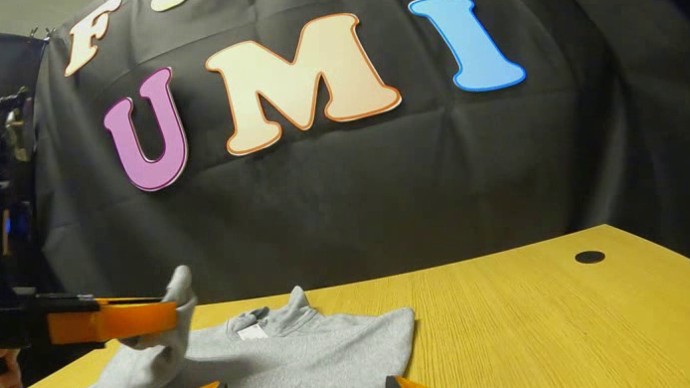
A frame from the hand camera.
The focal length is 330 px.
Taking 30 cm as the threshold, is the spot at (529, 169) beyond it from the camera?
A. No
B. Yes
B
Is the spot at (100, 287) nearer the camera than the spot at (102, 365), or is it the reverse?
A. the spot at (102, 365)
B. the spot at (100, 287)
A
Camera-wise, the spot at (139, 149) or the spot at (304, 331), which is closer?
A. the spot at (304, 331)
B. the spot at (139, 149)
A
